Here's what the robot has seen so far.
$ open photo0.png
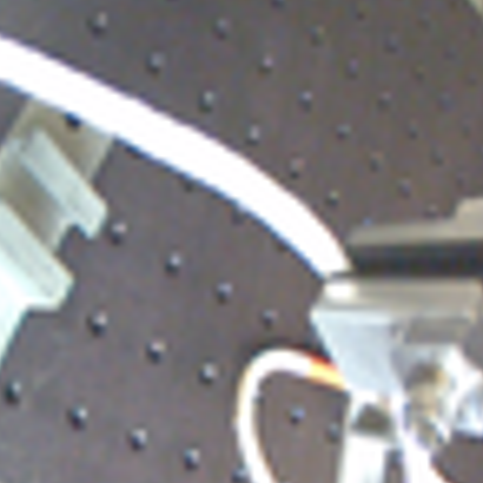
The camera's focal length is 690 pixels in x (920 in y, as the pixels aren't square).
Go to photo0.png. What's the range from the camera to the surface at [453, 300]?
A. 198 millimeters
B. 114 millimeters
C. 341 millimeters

B. 114 millimeters

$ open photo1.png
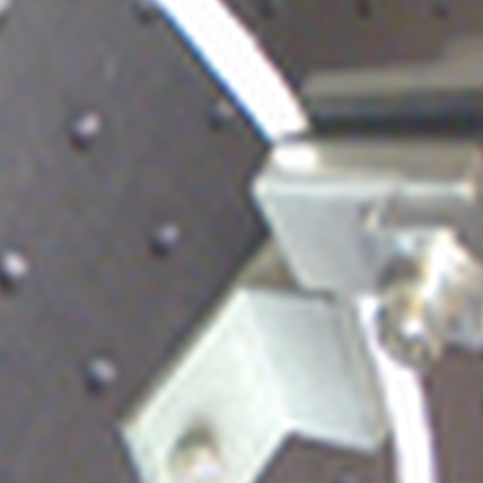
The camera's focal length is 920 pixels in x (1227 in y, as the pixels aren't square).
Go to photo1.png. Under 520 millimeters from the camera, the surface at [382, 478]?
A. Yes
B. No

A. Yes

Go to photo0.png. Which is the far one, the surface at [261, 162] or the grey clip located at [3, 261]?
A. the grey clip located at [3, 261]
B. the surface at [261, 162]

B. the surface at [261, 162]

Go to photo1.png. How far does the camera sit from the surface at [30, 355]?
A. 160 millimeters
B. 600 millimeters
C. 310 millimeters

A. 160 millimeters

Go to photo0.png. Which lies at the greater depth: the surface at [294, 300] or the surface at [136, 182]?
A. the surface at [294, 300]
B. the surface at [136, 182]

A. the surface at [294, 300]

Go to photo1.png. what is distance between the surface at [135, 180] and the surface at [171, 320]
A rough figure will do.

23 millimeters.

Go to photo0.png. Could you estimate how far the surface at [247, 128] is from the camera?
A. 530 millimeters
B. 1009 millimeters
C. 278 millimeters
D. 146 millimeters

C. 278 millimeters

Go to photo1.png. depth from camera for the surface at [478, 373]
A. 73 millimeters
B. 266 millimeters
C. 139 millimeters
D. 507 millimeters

B. 266 millimeters

